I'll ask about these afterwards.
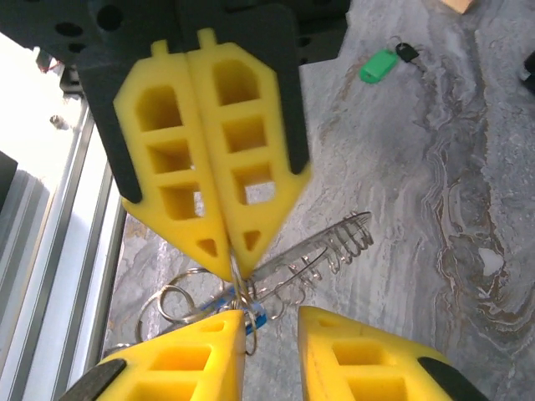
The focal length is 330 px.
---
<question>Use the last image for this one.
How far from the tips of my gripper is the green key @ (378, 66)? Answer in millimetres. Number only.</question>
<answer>303</answer>
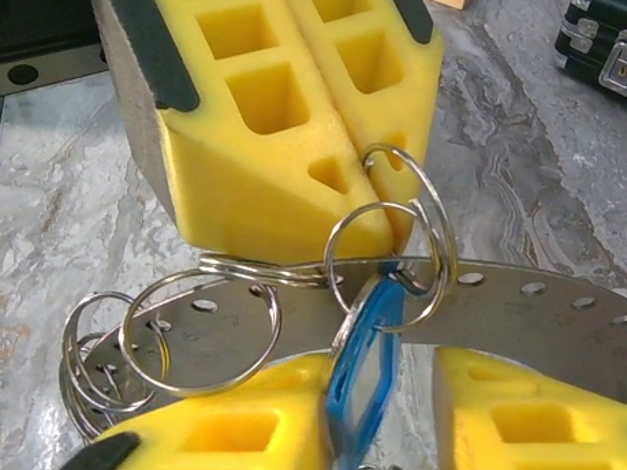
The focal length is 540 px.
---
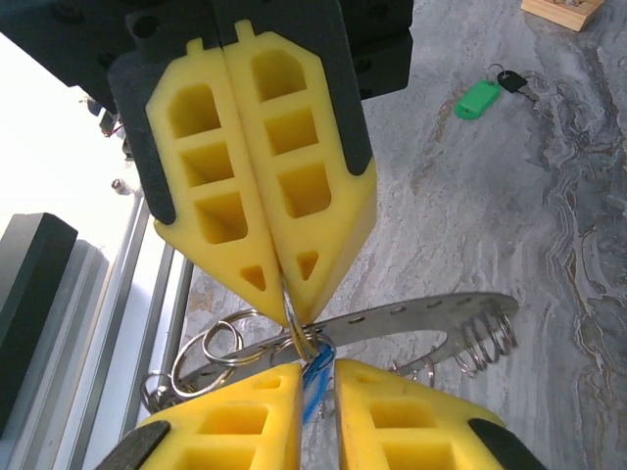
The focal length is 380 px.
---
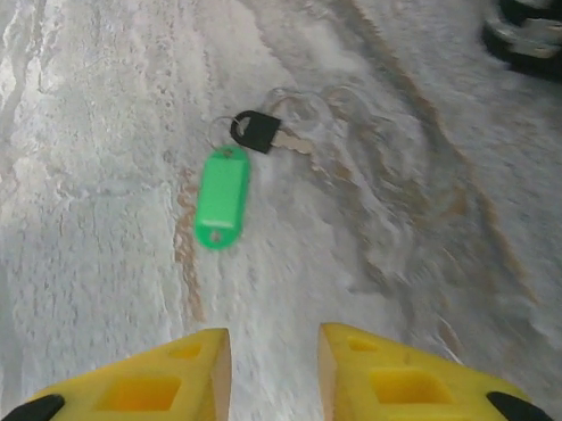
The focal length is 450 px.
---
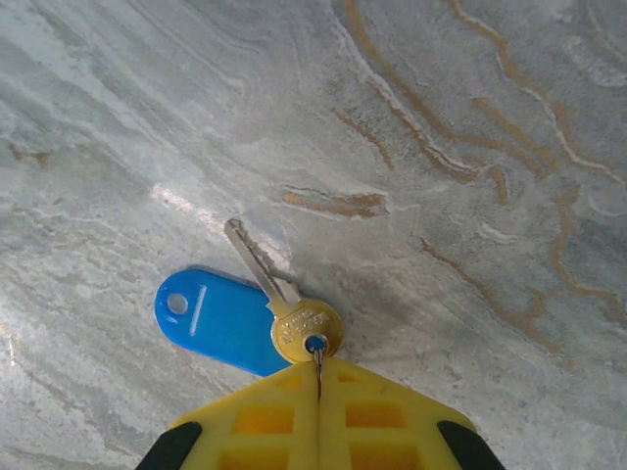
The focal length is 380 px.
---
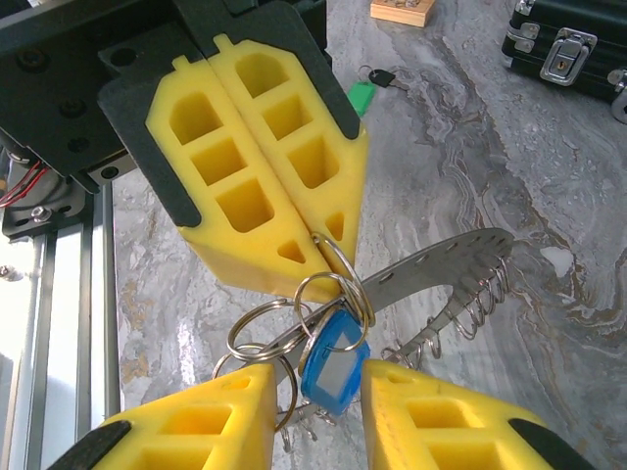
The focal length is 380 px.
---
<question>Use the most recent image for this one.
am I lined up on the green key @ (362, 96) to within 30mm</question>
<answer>No.</answer>
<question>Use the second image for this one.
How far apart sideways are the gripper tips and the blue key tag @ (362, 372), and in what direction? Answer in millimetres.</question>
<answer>left: 4</answer>
